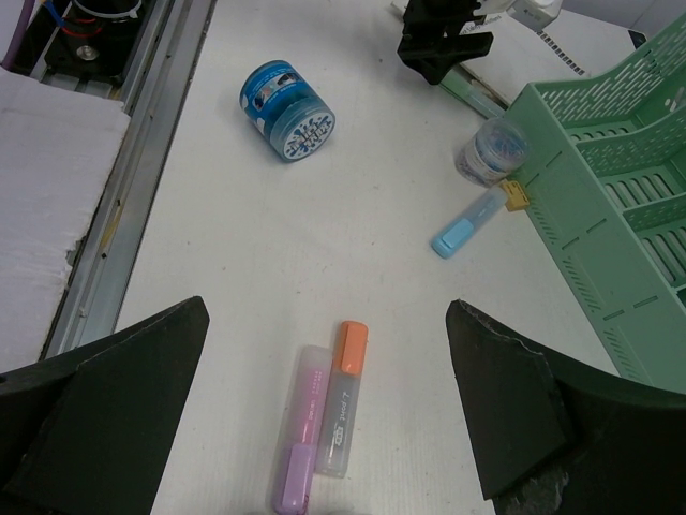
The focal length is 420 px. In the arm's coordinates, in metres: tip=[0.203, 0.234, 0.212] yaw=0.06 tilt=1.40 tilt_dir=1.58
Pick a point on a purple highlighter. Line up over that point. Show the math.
Purple highlighter: at (300, 430)
Spot straight below the gripper: (262, 406)
Offset right in the picture ≈ 0.027 m
Offset up in the picture ≈ -0.017 m
Picture right, in the arm's axes = (cos(yaw), sin(yaw)) = (cos(0.06), sin(0.06)) = (0.998, 0.060)
Picture up, in the arm's axes = (-sin(yaw), cos(yaw)) = (-0.060, 0.998)
Move = offset right × picture right + offset up × picture up = 0.027 × (0.998, 0.060) + (-0.017) × (-0.060, 0.998) = (0.028, -0.015) m
Target = tip + move = (0.203, 0.234) + (0.028, -0.015) = (0.231, 0.219) m
Distance to move = √(0.028² + (-0.015)²) = 0.032 m
Lined up before moving (within 0.02 m)? 0.032 ≥ 0.02, so no
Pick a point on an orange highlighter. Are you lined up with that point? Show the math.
Orange highlighter: at (343, 397)
Spot straight below the gripper: (262, 406)
Offset right in the picture ≈ 0.059 m
Offset up in the picture ≈ 0.009 m
Picture right, in the arm's axes = (cos(yaw), sin(yaw)) = (cos(0.06), sin(0.06)) = (0.998, 0.060)
Picture up, in the arm's axes = (-sin(yaw), cos(yaw)) = (-0.060, 0.998)
Move = offset right × picture right + offset up × picture up = 0.059 × (0.998, 0.060) + 0.009 × (-0.060, 0.998) = (0.058, 0.013) m
Target = tip + move = (0.203, 0.234) + (0.058, 0.013) = (0.261, 0.247) m
Distance to move = √(0.058² + 0.013²) = 0.059 m
Lined up (within 0.02 m)? 0.059 ≥ 0.02, so no
